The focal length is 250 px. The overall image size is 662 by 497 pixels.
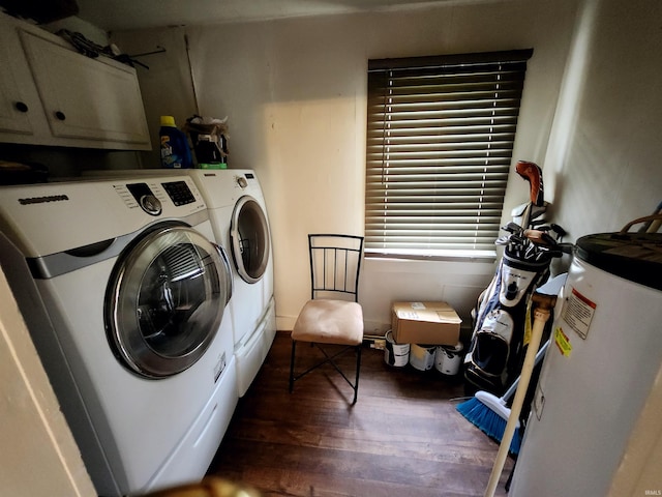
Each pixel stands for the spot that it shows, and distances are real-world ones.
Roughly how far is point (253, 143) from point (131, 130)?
2.25 ft

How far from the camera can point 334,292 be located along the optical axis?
1.89 m

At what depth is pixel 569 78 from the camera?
4.23 ft

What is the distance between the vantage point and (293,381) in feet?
4.95

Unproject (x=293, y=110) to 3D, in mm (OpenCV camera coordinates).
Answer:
(-238, -871, 1568)

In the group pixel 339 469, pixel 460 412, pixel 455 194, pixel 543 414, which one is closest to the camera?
pixel 543 414

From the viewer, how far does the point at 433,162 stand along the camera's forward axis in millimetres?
1548

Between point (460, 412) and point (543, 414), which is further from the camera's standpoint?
point (460, 412)

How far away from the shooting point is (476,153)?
4.92 feet

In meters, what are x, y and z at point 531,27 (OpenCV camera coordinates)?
(1.05, -1.16, 1.30)

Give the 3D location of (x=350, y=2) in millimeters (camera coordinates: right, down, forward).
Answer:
(102, -1316, 1331)

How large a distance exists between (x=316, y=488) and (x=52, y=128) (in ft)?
6.32

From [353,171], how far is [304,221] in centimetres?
48

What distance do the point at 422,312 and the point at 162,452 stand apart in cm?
141

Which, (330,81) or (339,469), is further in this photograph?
(330,81)

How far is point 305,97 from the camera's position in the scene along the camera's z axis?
154cm

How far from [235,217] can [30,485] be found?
1.04 metres

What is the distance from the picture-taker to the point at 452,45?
1.38 m

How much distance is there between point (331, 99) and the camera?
1528 mm

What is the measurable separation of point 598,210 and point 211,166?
1893 mm

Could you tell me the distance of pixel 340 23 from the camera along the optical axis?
1.42 meters

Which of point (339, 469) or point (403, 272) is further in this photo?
point (403, 272)

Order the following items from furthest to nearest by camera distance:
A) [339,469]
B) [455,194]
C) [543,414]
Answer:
[455,194] → [339,469] → [543,414]
